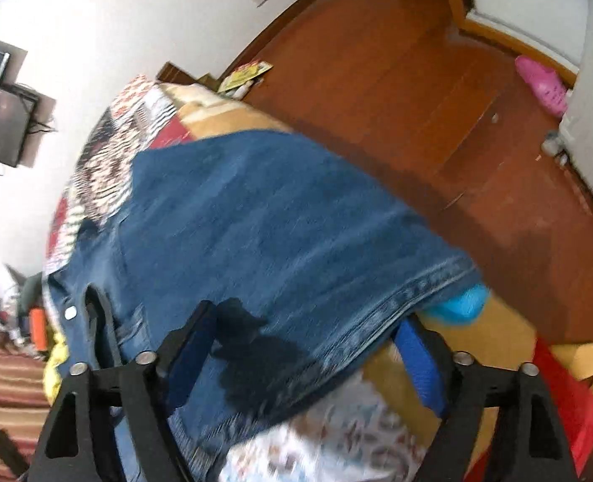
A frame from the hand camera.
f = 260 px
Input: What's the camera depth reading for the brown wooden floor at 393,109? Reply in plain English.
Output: Looking through the camera, the brown wooden floor at 393,109 is about 67.1 cm away.
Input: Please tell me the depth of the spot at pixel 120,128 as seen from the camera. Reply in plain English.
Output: From the viewpoint of this photo, the spot at pixel 120,128 is 44.0 cm away.
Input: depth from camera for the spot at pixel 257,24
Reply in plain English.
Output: Along the camera's viewing axis, the spot at pixel 257,24 is 107.1 cm out.
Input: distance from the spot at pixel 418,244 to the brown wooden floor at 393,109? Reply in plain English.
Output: Taking depth into account, the spot at pixel 418,244 and the brown wooden floor at 393,109 are 73.4 cm apart.
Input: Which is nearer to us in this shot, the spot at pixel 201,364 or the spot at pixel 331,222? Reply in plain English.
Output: Of the spot at pixel 201,364 and the spot at pixel 331,222, the one in front from the camera's view is the spot at pixel 201,364.
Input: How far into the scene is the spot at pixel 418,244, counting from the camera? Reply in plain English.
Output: The spot at pixel 418,244 sits 10.2 cm from the camera.
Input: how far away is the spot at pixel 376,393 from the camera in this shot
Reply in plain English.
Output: By my estimate, the spot at pixel 376,393 is 8.4 cm from the camera.
